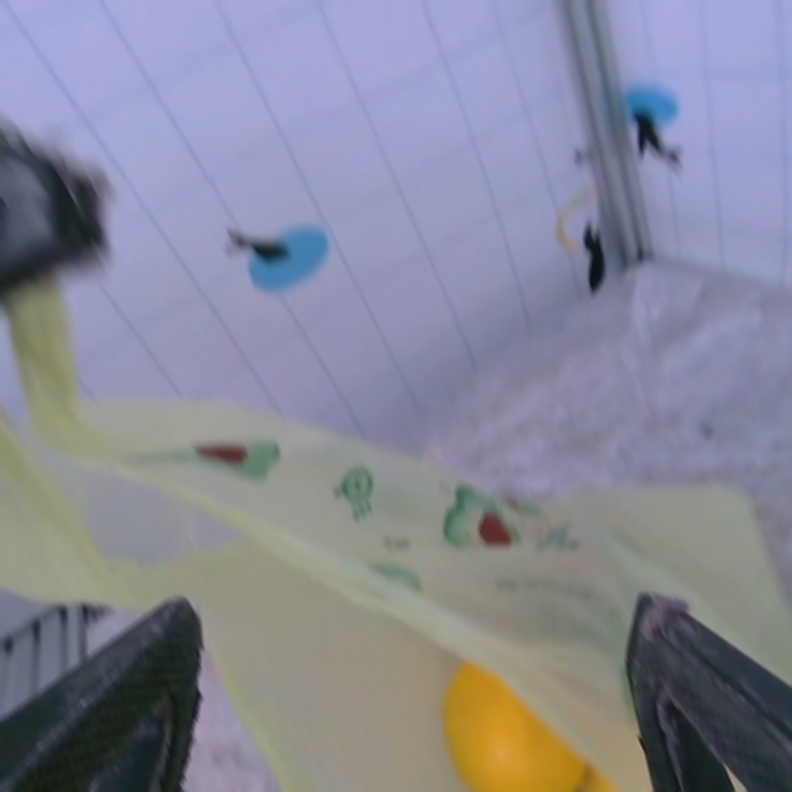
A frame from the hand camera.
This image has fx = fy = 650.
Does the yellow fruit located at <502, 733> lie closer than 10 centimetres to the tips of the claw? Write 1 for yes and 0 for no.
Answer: 0
